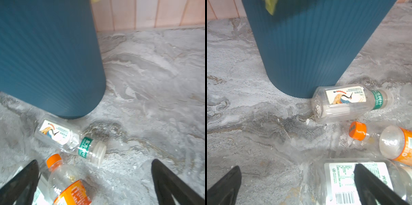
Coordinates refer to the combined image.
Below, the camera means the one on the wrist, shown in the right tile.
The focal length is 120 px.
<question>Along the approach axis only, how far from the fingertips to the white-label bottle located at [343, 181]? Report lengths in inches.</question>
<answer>about 1.7 in</answer>
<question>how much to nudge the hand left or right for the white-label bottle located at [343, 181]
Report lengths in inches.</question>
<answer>right: 2.7 in</answer>
